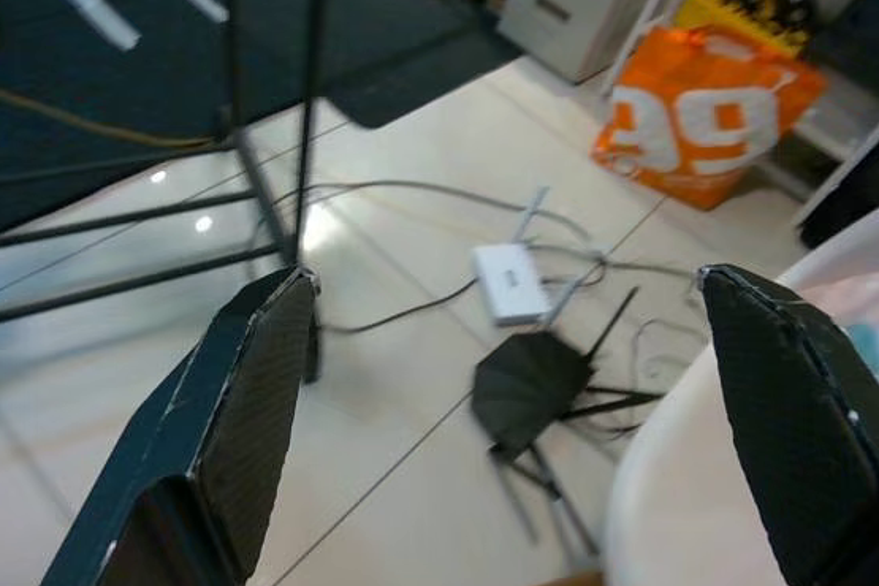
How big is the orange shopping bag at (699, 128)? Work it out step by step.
Real span ≈ 33.9 cm
Edge pixels: (670, 193), (743, 36)
Apparent span = √((743 - 670)² + (193 - 36)²) = 173 px
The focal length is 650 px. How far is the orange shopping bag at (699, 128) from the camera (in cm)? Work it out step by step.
Distance from the camera = focal length · real span / apparent span = 650 · 33.9 / 173 = 127.4 cm
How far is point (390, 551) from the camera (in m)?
0.819
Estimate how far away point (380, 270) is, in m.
1.083
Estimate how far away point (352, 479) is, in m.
0.862
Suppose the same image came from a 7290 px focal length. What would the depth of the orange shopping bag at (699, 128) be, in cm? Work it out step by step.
Distance from the camera = focal length · real span / apparent span = 7290 · 33.9 / 173 = 1428.5 cm
